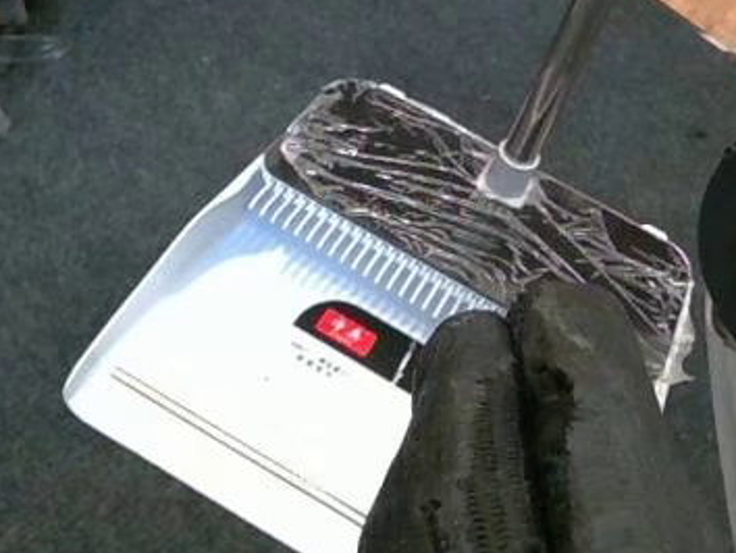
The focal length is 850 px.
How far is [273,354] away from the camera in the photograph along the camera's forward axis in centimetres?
44.1

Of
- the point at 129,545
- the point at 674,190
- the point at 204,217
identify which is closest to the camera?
the point at 129,545

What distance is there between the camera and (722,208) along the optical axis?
26.2 cm

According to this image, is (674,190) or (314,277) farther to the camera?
(674,190)

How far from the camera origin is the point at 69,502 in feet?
1.28

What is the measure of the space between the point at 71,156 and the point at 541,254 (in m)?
0.27

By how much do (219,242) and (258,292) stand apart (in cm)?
3.7

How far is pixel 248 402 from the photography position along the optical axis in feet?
1.40

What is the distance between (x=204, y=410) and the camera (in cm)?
42.0

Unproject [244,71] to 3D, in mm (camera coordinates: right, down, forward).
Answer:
(-81, -136, 557)

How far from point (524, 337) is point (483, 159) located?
0.38m

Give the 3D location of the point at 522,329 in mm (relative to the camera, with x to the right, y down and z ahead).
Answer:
(15, 5, 83)

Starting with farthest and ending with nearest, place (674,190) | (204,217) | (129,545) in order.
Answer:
(674,190)
(204,217)
(129,545)

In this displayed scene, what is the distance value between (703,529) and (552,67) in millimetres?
340

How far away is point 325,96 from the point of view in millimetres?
456

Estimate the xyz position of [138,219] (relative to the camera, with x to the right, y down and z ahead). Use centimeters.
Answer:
(-12.5, -3.3, 47.8)

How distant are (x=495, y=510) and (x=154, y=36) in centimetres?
54.7

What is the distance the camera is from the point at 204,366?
1.416 feet

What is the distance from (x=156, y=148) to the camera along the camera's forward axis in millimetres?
508

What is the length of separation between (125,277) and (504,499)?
1.357ft

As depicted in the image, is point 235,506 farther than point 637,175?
No

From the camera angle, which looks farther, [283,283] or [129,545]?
[283,283]

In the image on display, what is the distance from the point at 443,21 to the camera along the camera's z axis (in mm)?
634
